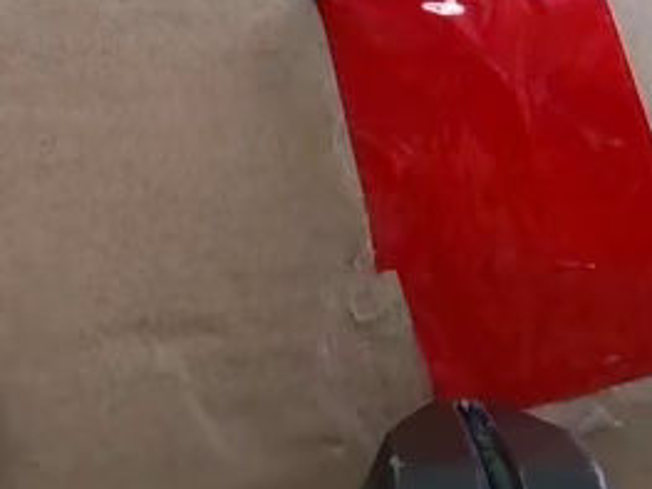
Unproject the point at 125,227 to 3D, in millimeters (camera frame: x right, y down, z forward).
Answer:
(-19, -1, 95)

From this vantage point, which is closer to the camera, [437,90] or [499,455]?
[499,455]

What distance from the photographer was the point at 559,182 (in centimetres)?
11.8

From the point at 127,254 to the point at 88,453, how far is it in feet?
0.06

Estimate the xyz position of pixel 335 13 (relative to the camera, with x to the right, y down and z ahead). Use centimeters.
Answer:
(0.1, -2.6, 11.5)

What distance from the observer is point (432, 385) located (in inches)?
4.03

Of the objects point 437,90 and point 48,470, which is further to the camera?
point 437,90

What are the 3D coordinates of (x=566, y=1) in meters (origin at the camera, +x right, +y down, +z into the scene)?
(0.031, -0.031, 0.128)

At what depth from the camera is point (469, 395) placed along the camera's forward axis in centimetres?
10.3

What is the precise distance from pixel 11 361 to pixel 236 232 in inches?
1.01

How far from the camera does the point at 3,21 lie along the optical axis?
0.10 m

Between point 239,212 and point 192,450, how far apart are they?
0.03 m

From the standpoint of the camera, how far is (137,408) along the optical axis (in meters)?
0.09

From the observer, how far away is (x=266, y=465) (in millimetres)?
91

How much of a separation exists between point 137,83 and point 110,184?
1.2 cm

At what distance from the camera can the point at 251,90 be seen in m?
0.11

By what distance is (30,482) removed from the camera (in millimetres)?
82

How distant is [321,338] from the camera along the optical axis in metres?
0.10
